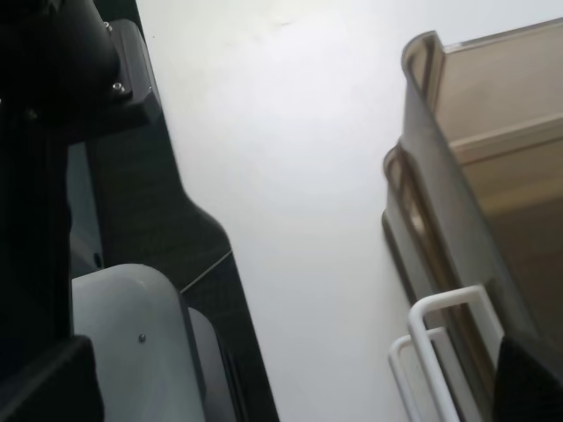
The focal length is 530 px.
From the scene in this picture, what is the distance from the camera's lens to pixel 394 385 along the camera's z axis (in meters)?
0.35

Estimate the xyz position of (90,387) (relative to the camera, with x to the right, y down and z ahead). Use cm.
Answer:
(-4.1, 3.7, 11.4)

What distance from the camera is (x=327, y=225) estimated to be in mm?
408

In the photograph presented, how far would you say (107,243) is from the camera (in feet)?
4.43

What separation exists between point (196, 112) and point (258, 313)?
0.615 ft

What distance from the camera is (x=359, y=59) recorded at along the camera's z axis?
0.47 meters

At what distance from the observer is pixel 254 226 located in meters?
0.42

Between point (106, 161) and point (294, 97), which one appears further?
point (106, 161)

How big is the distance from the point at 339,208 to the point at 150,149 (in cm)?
112.3

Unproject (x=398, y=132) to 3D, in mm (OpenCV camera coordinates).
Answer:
(93, -64, 434)

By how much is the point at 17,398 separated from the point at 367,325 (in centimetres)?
30.2

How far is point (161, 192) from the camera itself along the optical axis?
4.566 ft

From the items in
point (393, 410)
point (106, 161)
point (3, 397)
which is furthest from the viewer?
point (106, 161)

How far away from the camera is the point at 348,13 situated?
48.8cm

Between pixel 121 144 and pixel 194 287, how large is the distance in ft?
1.55

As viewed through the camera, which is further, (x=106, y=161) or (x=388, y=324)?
(x=106, y=161)

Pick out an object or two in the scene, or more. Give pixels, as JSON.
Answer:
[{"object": "grey housing", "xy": [131, 333]}]

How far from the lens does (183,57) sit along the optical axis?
49.2 centimetres
